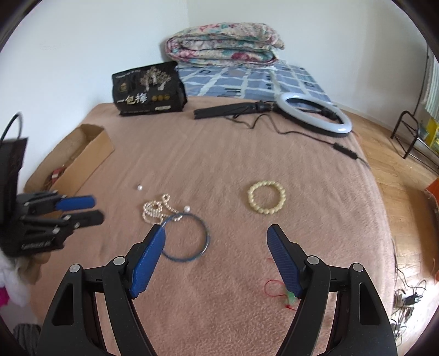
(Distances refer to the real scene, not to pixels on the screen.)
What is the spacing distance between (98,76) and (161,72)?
0.444m

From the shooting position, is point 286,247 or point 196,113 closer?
point 286,247

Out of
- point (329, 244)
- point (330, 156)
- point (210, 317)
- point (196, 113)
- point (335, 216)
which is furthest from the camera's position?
point (196, 113)

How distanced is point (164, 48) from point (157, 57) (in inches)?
4.65

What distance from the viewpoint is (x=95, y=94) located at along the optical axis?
53.7cm

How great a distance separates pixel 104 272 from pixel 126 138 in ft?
1.316

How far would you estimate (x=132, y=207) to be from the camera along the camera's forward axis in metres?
0.249

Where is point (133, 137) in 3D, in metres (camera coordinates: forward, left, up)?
(0.385, 0.211, 0.115)

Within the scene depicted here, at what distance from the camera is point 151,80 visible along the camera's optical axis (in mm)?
392

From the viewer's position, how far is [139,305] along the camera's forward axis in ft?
0.501

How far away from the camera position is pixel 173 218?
23.3 cm

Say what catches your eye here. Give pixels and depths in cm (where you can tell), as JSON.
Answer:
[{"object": "ring light", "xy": [315, 115]}, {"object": "cardboard box", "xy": [90, 153], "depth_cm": 28.6}, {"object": "thin dark bangle", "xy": [207, 235]}, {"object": "folded quilt", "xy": [224, 41], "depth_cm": 76.4}, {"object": "pearl necklace", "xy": [156, 209]}, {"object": "cream bead bracelet", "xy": [282, 197]}]

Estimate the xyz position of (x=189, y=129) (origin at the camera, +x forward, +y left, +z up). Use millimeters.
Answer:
(382, 61, 123)

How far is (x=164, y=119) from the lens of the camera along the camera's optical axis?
428 millimetres

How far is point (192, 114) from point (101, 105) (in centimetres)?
47.1

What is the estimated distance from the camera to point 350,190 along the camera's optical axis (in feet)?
0.798

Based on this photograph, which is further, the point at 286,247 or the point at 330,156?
the point at 330,156

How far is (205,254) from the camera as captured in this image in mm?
199
